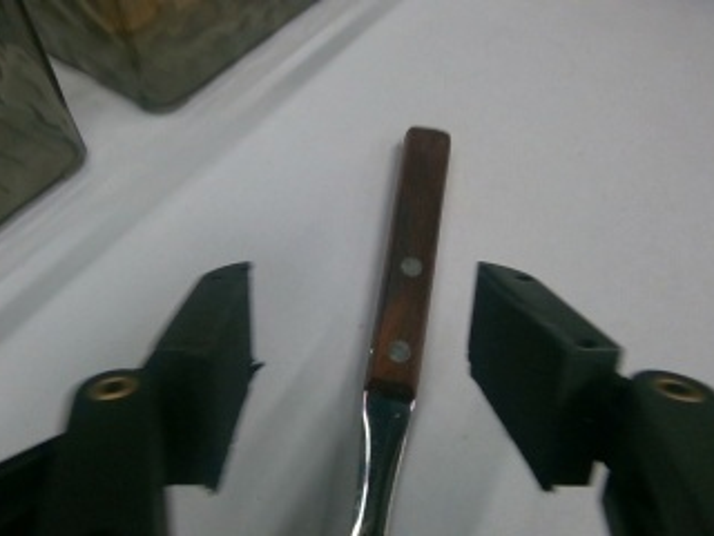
Question: Does the camera see the point at column 68, row 293 from a shorter distance than the point at column 431, row 63?
Answer: yep

Question: between the point at column 514, row 389 and the point at column 384, row 425 which is further from camera
Answer: point at column 384, row 425

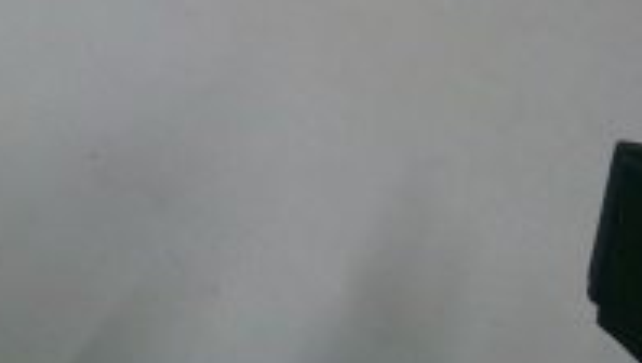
Question: Does the camera see the point at column 160, row 124 from a shorter distance than the point at column 85, row 290?
Answer: nope

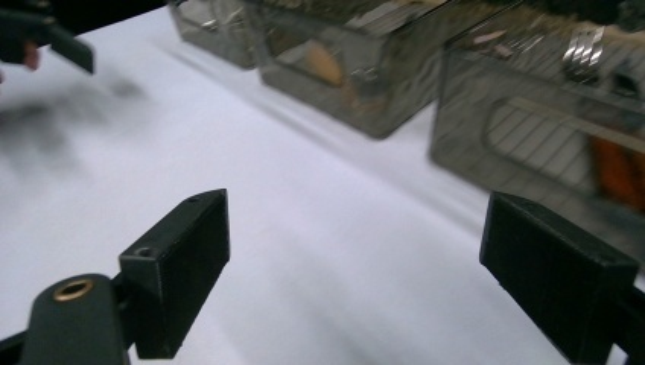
Question: Does the camera see the point at column 534, row 276 from a shorter distance than the point at column 274, row 193?
Answer: yep

